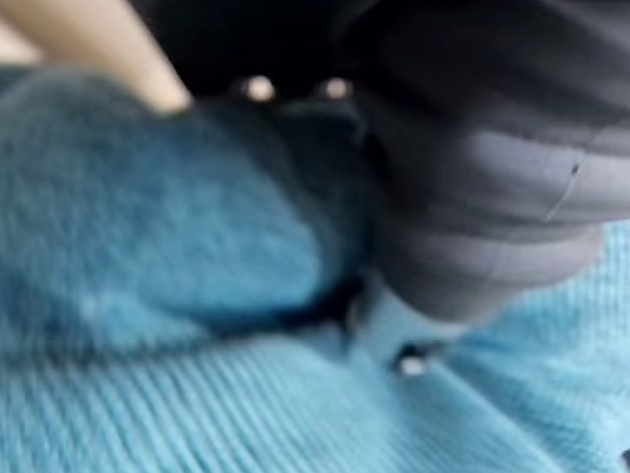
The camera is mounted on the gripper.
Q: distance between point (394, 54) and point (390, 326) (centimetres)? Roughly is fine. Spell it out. Five centimetres.
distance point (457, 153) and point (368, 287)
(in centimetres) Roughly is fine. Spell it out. Three centimetres.
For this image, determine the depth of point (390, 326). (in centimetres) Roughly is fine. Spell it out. Eight centimetres.
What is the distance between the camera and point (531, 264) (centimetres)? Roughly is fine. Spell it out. Seven centimetres.
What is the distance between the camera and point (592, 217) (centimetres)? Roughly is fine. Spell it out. Six centimetres.
